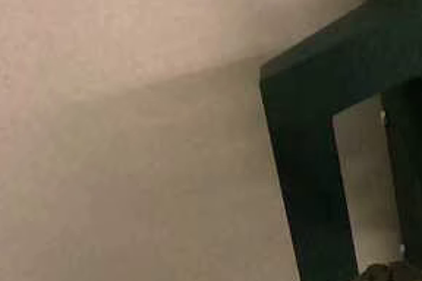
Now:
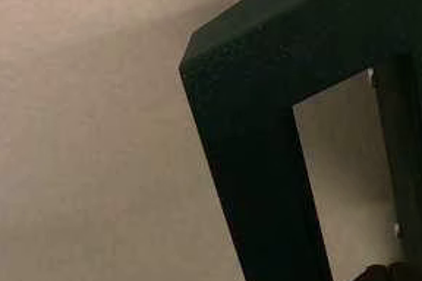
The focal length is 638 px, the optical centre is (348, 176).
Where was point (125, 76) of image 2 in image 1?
[180, 118]
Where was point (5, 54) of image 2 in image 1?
[84, 98]
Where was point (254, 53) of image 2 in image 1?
[313, 74]
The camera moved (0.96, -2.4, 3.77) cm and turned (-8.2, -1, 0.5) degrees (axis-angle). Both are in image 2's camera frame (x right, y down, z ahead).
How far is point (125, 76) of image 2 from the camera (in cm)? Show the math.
Match in image 1: (180, 118)
Lens distortion: small
Without the rotation = (180, 118) rotated by (8.2, 1, -0.5) degrees = (187, 26)
Shift in x = 187 − 125 = 62 px
Pixels from centre = 187 − 348 = -161 px
Depth = (focal length × move right − pixels from centre × move ahead) ÷ shift = (638 × 0.96 − (-161) × 3.77) ÷ 62 = (612.48 − (-606.97)) ÷ 62 = 1219.45 ÷ 62 = 19.7 cm
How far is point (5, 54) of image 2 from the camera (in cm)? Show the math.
Match in image 1: (84, 98)
Lens distortion: small
Without the rotation = (84, 98) rotated by (8.2, 1, -0.5) degrees = (89, 6)
Shift in x = 89 − 5 = 84 px
Pixels from centre = 89 − 348 = -259 px
Depth = (focal length × move right − pixels from centre × move ahead) ÷ shift = (638 × 0.96 − (-259) × 3.77) ÷ 84 = (612.48 − (-976.43)) ÷ 84 = 1588.91 ÷ 84 = 18.9 cm
